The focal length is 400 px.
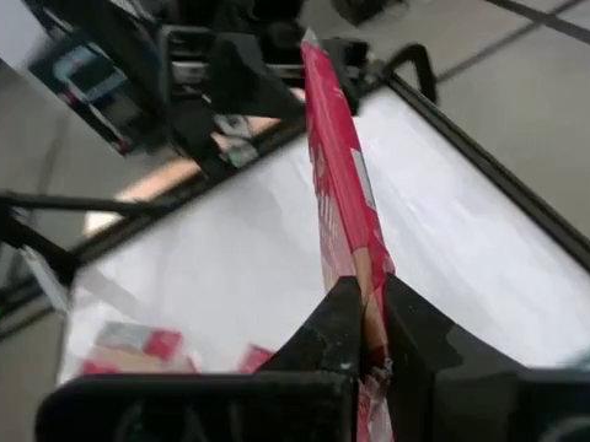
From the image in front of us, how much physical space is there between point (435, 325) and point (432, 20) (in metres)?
2.790

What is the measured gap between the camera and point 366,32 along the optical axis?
8.817 feet

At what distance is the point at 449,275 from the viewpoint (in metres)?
0.458

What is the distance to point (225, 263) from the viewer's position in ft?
2.112

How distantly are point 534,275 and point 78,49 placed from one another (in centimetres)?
259.1

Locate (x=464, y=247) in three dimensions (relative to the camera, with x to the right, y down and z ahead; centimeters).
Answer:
(20.6, 3.2, 47.1)

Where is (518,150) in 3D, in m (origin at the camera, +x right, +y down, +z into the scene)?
(0.899, -0.285, 1.542)

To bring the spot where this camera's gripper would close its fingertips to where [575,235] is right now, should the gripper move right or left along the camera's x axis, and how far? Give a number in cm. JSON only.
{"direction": "right", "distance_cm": 28.2}

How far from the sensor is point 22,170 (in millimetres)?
3499

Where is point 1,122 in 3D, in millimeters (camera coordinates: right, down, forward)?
(-3266, -1106, 4624)

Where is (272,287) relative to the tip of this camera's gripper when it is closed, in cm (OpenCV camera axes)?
(-4.9, 7.6, 46.2)

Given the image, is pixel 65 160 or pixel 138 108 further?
pixel 65 160

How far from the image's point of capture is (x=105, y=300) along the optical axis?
725 millimetres

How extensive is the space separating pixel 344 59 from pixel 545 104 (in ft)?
5.530

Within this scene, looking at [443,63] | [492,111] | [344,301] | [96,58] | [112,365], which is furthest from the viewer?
[96,58]

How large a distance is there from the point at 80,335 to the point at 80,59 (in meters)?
2.148

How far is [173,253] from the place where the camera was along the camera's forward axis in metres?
0.718

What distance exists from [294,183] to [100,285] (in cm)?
41.0

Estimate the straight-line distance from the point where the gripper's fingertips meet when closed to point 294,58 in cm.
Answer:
27.7

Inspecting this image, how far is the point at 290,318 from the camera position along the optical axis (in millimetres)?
524

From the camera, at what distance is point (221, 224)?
709 mm

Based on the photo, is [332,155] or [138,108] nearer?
[332,155]

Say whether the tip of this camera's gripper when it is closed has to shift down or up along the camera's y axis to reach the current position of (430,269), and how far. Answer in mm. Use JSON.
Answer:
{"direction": "down", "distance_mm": 40}

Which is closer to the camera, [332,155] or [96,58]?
[332,155]

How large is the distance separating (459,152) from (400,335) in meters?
0.552

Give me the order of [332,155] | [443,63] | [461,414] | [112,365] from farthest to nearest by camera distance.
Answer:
[443,63], [112,365], [332,155], [461,414]

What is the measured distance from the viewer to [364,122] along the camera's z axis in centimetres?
70.6
